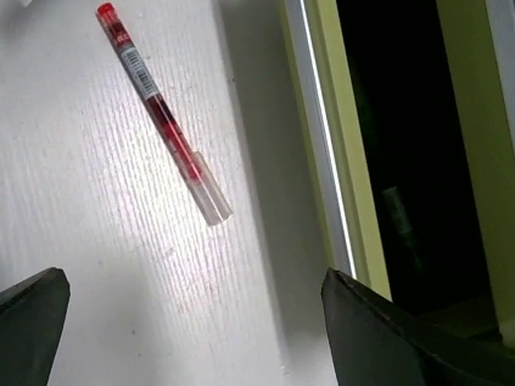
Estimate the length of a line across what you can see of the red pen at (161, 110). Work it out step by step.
Actual span ≈ 14.2 cm
Opposite edges: (103, 4), (222, 221)
Span in the image = √((222 − 103)² + (221 − 4)²) = 247 px
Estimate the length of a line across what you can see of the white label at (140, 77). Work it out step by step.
Actual span ≈ 2.9 cm
Opposite edges: (126, 49), (150, 96)
Span in the image = √((150 − 126)² + (96 − 49)²) = 53 px
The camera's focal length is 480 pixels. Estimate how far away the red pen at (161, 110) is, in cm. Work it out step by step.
Depth = focal length × actual span / span in the image = 480 × 14.2 / 247 = 27.6 cm
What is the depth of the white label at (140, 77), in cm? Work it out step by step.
Depth = focal length × actual span / span in the image = 480 × 2.9 / 53 = 26.3 cm
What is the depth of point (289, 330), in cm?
30.4
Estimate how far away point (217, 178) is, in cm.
29.3
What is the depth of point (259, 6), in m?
0.303
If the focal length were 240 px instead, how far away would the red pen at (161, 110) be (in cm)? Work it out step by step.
Depth = focal length × actual span / span in the image = 240 × 14.2 / 247 = 13.8 cm
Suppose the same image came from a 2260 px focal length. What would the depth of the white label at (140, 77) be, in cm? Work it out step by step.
Depth = focal length × actual span / span in the image = 2260 × 2.9 / 53 = 123.7 cm
